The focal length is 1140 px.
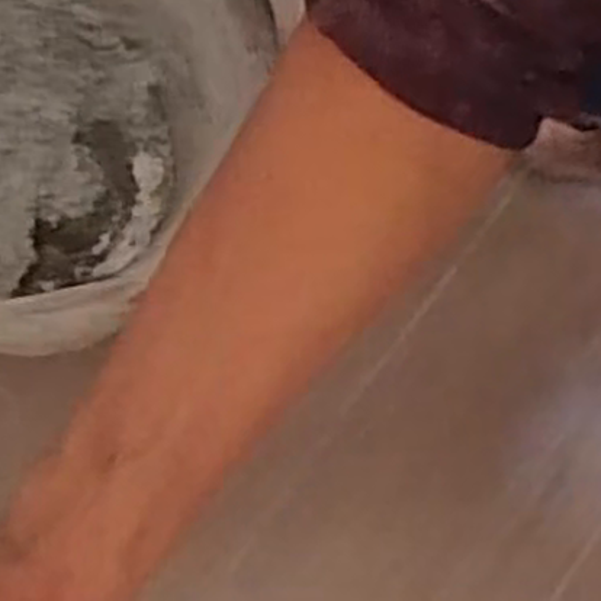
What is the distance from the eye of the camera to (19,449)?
65.9 centimetres

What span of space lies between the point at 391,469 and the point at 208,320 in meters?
0.32

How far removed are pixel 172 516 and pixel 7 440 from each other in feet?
1.04

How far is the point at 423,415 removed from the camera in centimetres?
66.8

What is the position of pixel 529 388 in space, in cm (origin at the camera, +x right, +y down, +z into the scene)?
(13.0, 4.9, 68.2)

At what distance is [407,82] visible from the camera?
334mm

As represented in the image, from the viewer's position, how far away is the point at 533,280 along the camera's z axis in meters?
0.69

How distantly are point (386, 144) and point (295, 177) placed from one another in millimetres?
30

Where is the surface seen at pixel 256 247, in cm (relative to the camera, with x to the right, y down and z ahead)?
(-1.4, -1.7, 35.9)

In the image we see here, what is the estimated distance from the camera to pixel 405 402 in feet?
2.19

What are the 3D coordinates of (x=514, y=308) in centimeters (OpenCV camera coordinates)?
(12.4, 0.3, 68.6)

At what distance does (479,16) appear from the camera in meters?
0.32

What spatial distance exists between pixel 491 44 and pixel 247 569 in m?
0.40

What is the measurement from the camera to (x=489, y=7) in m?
0.32

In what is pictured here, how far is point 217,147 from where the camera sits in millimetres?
600

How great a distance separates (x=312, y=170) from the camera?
13.83 inches

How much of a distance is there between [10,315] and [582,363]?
347 millimetres
